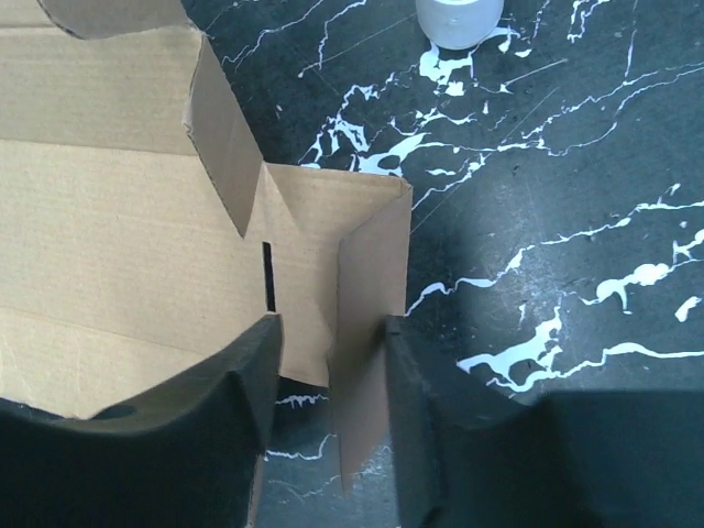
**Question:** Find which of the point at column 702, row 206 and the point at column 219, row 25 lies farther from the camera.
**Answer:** the point at column 219, row 25

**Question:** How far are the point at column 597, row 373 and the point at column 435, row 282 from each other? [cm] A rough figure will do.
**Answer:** about 8 cm

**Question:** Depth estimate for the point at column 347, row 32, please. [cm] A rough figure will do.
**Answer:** about 21 cm

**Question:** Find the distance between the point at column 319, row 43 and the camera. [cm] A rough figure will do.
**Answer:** about 22 cm

